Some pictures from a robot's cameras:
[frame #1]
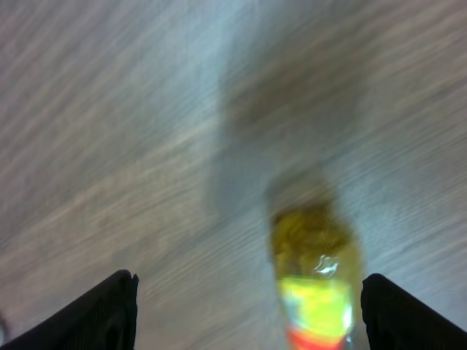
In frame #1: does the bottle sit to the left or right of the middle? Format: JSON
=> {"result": "right"}
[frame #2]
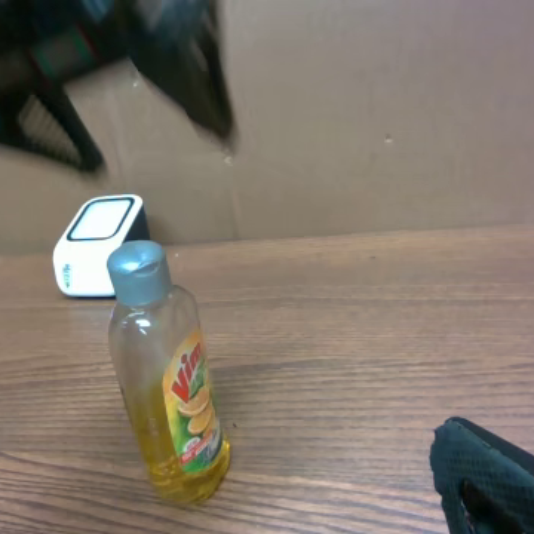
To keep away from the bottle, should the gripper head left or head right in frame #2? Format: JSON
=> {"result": "right"}
